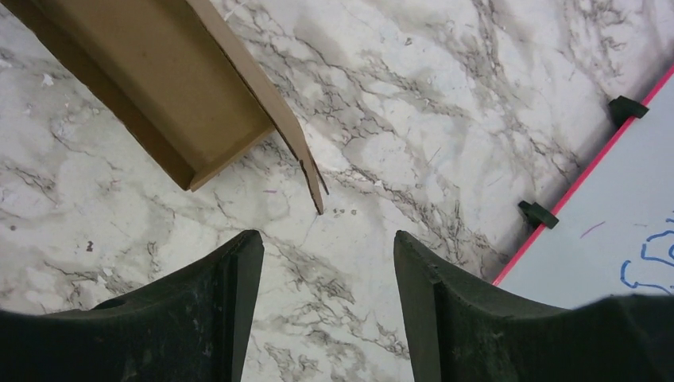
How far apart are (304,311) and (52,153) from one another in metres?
0.255

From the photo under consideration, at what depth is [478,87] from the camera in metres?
0.344

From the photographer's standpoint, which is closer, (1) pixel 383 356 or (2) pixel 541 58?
(2) pixel 541 58

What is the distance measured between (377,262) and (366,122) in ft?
0.475

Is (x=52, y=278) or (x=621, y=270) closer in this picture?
(x=52, y=278)

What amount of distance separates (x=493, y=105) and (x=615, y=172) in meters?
0.154

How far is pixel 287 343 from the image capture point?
35.7 centimetres

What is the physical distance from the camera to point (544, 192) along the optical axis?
1.308ft

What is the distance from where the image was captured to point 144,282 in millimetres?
304

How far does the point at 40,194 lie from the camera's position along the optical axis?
0.266 metres

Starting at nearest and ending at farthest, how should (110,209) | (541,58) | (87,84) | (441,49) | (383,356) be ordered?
1. (87,84)
2. (110,209)
3. (441,49)
4. (541,58)
5. (383,356)

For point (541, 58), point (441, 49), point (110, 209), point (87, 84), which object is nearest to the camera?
point (87, 84)

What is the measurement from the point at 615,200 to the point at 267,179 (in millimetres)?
358

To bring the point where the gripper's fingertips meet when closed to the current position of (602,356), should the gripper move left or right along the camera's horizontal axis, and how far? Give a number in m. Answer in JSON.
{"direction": "right", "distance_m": 0.032}

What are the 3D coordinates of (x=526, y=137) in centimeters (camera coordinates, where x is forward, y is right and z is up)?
(37.3, 20.4, 6.1)

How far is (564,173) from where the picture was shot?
0.400 meters

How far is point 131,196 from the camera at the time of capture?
0.931ft

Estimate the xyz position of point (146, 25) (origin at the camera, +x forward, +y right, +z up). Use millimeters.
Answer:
(257, -145, 126)

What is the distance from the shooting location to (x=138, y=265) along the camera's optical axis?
0.299 meters

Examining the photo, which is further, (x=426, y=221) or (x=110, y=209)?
(x=426, y=221)

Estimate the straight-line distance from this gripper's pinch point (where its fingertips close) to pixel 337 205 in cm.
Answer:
18.5

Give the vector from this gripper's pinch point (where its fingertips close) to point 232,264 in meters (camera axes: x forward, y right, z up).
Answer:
(-0.043, -0.027, -0.003)

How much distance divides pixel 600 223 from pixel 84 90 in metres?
0.488

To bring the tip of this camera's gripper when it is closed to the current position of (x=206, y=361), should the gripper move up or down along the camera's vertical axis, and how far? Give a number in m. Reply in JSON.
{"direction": "down", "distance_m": 0.023}

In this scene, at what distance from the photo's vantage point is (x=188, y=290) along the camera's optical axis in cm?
8.2

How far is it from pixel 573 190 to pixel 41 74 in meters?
0.497

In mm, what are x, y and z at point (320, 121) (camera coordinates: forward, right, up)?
(310, -16, 64)
